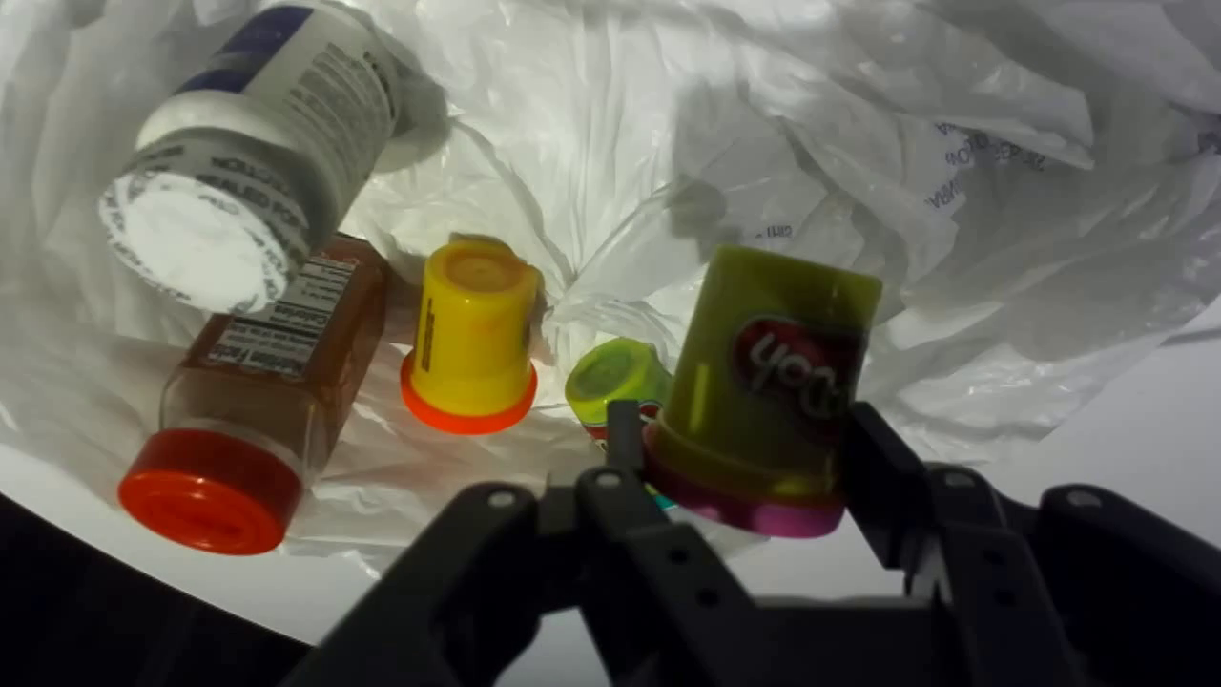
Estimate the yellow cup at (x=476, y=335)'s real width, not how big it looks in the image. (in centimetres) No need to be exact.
4 cm
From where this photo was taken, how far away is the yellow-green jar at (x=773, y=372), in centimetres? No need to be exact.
14 cm
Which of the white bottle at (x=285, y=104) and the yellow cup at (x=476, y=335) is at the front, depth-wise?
the white bottle
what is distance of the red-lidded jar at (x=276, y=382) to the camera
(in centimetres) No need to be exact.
21 cm
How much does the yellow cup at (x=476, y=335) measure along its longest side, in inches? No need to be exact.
3 in
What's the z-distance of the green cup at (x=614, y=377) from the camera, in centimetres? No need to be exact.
26 cm
